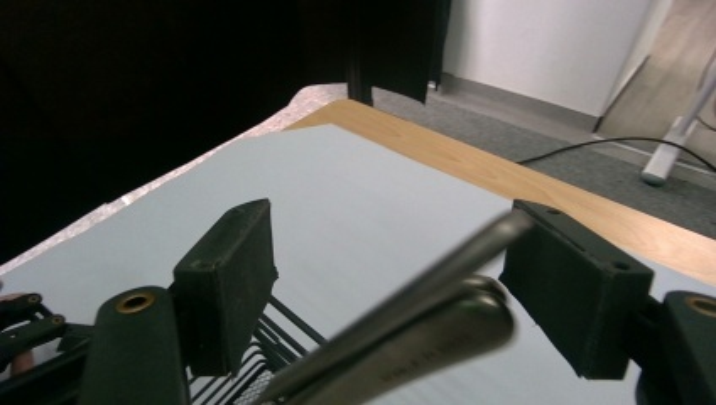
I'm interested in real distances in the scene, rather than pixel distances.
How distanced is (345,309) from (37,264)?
0.306 meters

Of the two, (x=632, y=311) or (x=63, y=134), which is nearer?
(x=632, y=311)

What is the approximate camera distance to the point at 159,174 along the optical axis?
1.216 m

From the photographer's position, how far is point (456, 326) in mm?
77

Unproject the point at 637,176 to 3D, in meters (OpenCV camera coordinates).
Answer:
(1.060, -0.102, 1.371)

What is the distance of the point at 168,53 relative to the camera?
1.053m

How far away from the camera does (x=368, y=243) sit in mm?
348

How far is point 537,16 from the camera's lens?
1.498 metres

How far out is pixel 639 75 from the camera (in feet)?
6.329

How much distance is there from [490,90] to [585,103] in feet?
1.380

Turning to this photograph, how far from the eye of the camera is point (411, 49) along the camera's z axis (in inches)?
53.38

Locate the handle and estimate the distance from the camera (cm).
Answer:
[406, 324], 7.9 cm

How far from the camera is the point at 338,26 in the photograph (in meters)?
1.406

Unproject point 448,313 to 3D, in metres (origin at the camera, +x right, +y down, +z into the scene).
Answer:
(0.019, 0.023, 0.076)

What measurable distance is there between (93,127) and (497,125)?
1536mm

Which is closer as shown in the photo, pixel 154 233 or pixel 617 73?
pixel 154 233

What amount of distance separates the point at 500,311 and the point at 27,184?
124.6 cm

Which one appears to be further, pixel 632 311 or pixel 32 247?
pixel 32 247
